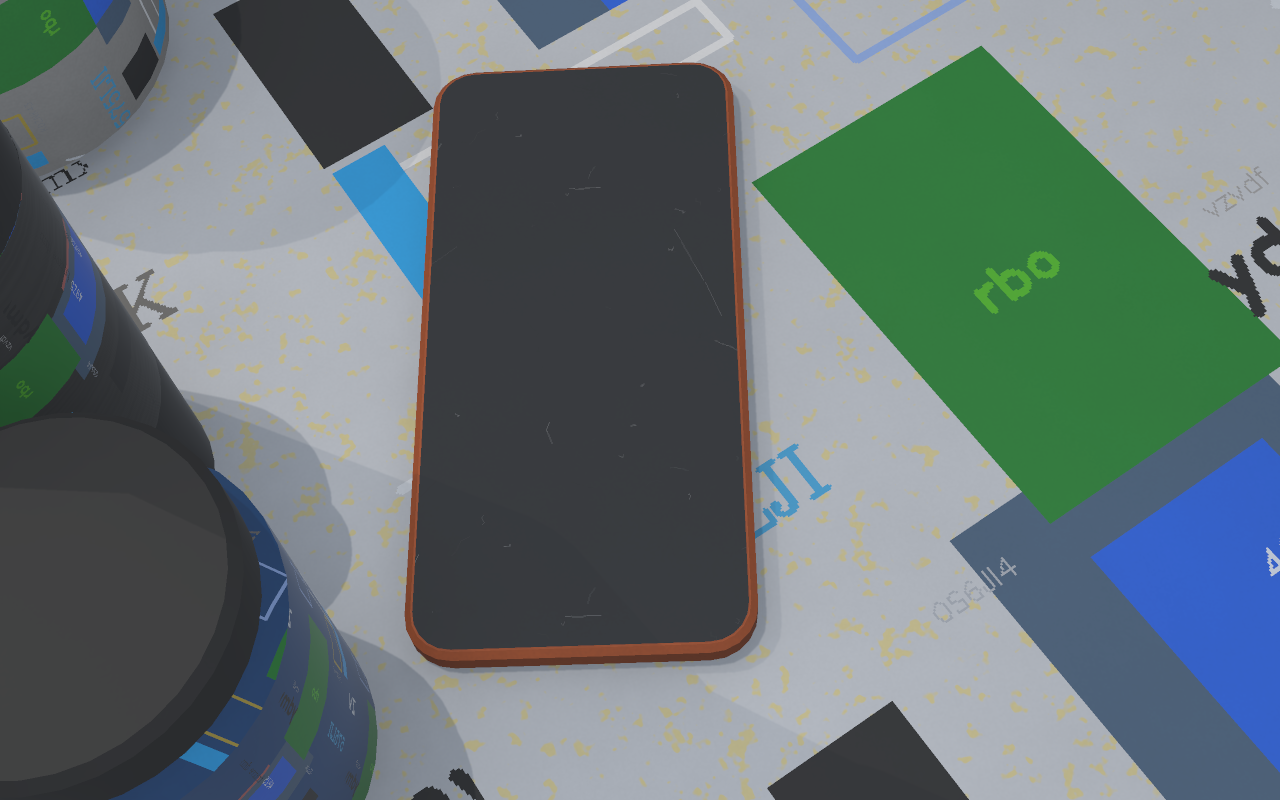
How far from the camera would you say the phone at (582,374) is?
Approx. 37.9 centimeters.
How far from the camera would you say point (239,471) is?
Approx. 38.1 centimeters.
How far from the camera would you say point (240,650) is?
Approx. 26.2 centimeters.
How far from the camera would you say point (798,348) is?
Approx. 38.8 centimeters.
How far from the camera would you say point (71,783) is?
Approx. 24.7 centimeters.
